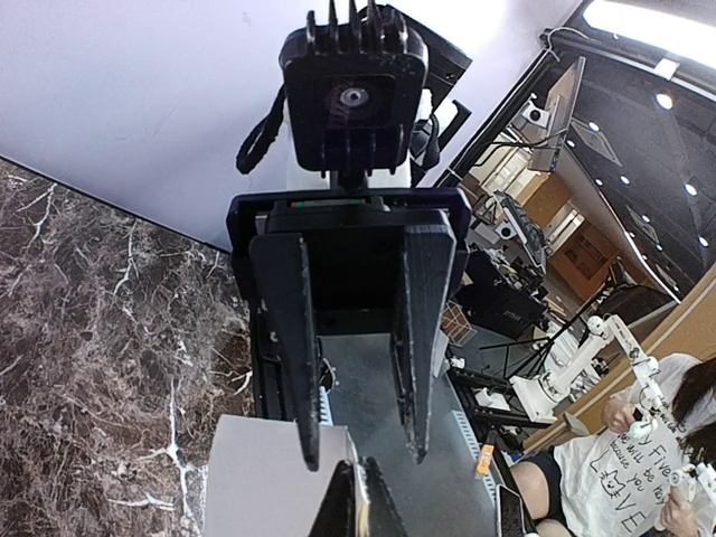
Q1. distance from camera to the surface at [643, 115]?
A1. Estimated at 318 cm.

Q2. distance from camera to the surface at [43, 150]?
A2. Estimated at 54 cm.

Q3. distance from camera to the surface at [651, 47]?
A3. Estimated at 38 cm.

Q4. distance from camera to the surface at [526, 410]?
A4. Estimated at 93 cm.

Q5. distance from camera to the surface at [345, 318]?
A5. Estimated at 18 cm.

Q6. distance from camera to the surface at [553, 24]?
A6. Estimated at 60 cm.

